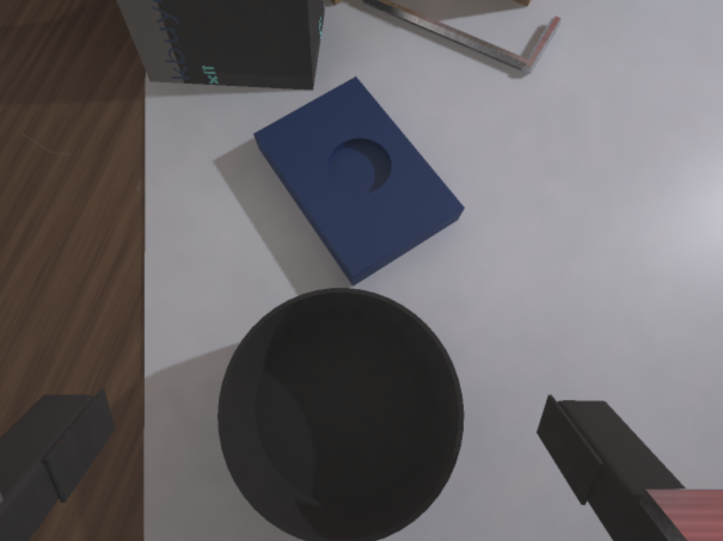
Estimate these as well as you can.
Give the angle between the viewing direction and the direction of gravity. 18 deg
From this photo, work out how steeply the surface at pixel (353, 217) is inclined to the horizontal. 0 deg
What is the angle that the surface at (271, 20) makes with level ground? 72 deg
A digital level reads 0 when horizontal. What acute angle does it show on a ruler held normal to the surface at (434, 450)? 10 deg
